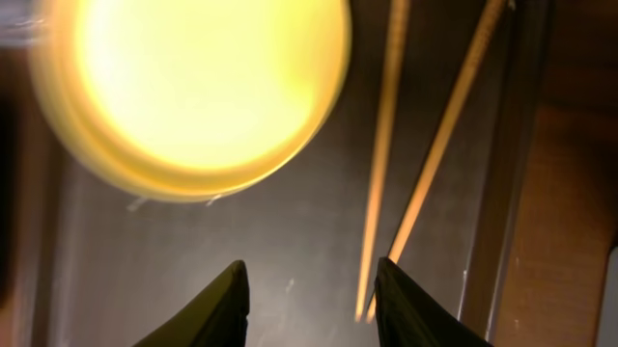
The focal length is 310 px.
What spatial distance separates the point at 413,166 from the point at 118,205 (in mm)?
199

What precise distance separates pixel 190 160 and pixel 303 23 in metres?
0.114

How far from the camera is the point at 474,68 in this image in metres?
0.191

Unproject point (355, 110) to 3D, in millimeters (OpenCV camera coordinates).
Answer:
(31, -39, 198)

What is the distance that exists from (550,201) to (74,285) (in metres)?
0.323

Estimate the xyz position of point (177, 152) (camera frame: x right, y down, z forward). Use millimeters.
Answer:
(-85, -13, 207)

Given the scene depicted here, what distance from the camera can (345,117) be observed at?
19.9cm

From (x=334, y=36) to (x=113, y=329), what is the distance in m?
0.248

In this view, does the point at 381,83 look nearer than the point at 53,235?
Yes

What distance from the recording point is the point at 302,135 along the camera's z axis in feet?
0.639

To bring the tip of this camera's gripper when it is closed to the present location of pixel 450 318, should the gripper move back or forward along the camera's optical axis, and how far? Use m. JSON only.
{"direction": "back", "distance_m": 0.034}

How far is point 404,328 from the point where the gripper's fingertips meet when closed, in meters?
0.033

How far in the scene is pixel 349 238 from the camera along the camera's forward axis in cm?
20.2

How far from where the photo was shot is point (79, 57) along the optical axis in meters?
0.201

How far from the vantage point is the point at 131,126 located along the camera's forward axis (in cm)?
20.8

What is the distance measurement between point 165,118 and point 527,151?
232 mm

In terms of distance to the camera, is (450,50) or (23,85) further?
(23,85)

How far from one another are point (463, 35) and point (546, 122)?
7.5cm

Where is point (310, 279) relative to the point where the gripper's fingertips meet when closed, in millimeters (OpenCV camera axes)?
(3, 36, 111)

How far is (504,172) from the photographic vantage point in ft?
0.635

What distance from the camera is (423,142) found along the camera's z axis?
0.196m

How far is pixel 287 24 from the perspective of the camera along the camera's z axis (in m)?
0.197

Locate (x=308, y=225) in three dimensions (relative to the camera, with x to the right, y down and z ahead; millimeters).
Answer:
(2, 35, 204)

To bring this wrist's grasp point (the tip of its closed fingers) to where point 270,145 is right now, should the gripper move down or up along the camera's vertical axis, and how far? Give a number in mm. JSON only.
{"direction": "up", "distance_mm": 52}
